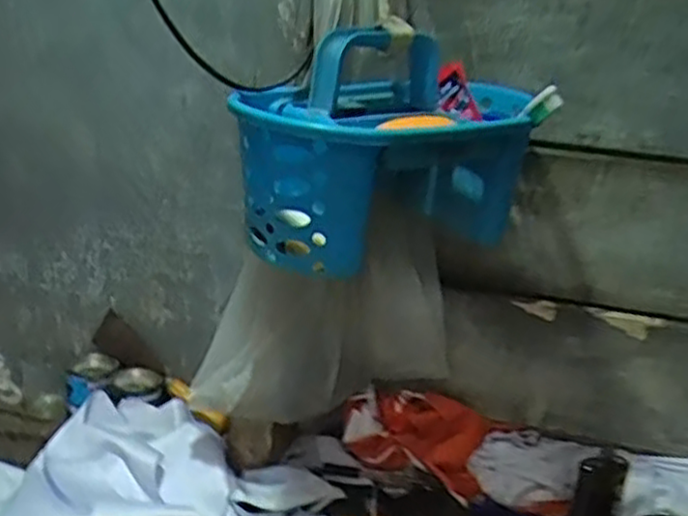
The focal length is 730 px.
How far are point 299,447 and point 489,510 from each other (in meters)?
0.190

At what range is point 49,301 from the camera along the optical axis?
76.0 cm

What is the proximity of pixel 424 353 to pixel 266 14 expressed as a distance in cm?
32.4

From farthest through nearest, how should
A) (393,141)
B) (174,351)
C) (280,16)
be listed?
(174,351)
(280,16)
(393,141)

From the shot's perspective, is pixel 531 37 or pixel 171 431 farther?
pixel 171 431

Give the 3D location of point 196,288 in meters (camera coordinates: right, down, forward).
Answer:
(-0.144, 0.030, 0.715)

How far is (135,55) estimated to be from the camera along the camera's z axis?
0.667 meters

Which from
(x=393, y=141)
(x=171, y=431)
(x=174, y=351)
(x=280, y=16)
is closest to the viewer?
(x=393, y=141)

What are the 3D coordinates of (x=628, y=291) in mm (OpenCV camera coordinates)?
(254, 30, 652)

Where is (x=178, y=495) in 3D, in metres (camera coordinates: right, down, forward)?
(-0.140, 0.200, 0.617)

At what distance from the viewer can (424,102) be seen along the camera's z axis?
22.92 inches

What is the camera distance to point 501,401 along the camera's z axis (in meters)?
0.701

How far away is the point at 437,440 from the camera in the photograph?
0.686 meters

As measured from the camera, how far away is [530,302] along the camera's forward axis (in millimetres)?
660

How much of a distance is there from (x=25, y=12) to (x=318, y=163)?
1.299 feet

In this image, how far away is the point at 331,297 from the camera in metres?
0.616

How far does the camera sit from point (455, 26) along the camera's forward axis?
0.593 m

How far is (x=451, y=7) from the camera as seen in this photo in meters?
0.587

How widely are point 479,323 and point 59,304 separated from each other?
0.429 meters

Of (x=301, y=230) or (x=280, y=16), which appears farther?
(x=280, y=16)

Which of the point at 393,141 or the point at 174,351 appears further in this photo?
the point at 174,351

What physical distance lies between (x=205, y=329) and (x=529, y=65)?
0.389m

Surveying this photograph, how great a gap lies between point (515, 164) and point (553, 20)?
0.372 ft
